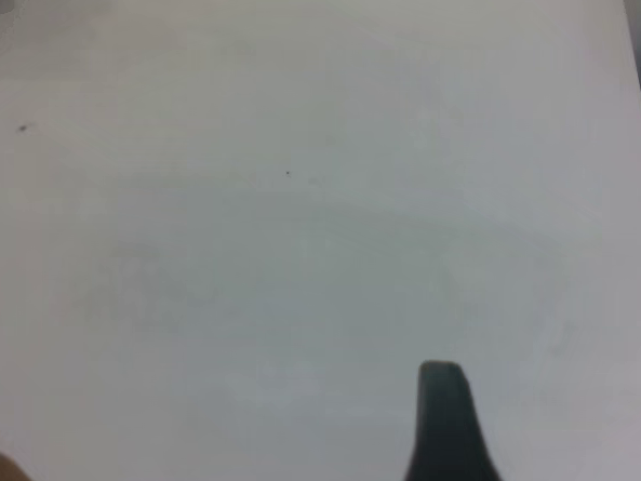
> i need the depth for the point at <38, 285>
46.3 centimeters.
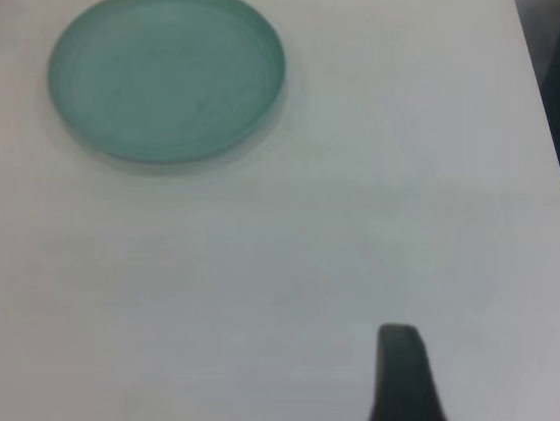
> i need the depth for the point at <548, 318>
46.0 centimeters.
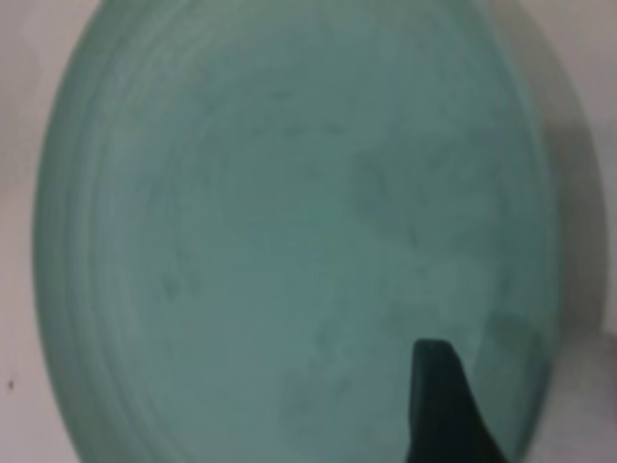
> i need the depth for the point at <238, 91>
18.1 centimeters.
